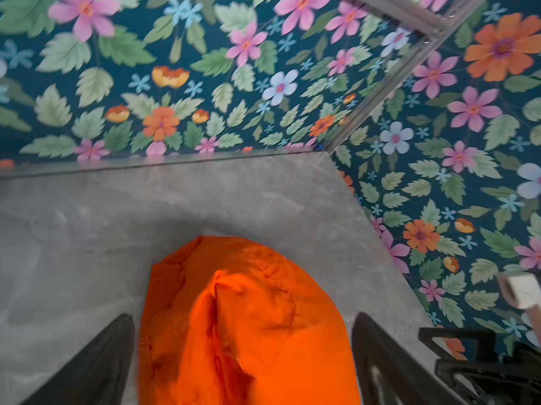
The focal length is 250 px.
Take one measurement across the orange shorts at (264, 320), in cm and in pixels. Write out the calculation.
True size ≈ 27.6 cm
Opposite edges: (141, 320), (342, 320)
Size in pixels = 342 - 141 = 201 px
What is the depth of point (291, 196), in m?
0.65
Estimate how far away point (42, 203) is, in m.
0.40
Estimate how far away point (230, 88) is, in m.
0.50
